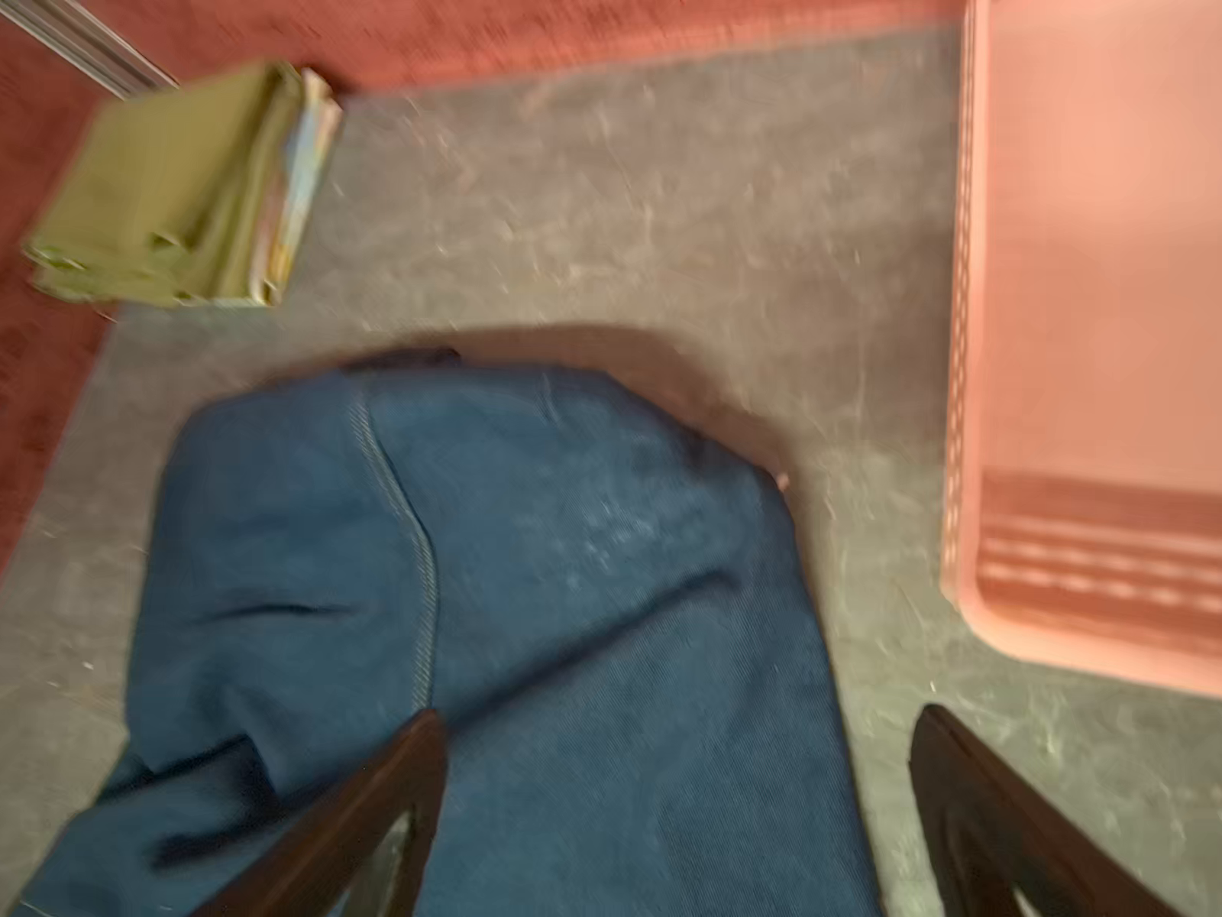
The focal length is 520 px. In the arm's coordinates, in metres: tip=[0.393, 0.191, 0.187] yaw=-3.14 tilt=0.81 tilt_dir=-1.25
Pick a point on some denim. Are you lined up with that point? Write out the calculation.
Denim: at (473, 542)
Spot straight below the gripper: (771, 662)
Offset right in the image ≈ -0.164 m
Offset up in the image ≈ 0.056 m
Image right, in the arm's axes = (cos(yaw), sin(yaw)) = (cos(-3.14), sin(-3.14)) = (-1.000, -0.002)
Image up, in the arm's axes = (-sin(yaw), cos(yaw)) = (0.002, -1.000)
Move = offset right * image right + offset up * image up = -0.164 * (-1.000, -0.002) + 0.056 * (0.002, -1.000) = (0.164, -0.056) m
Goal = tip + move = (0.393, 0.191) + (0.164, -0.056) = (0.557, 0.135) m
Length of the move = sqrt(0.164^2 + (-0.056)^2) = 0.173 m
Lined up (within 0.02 m)? 0.173 >= 0.02, so no
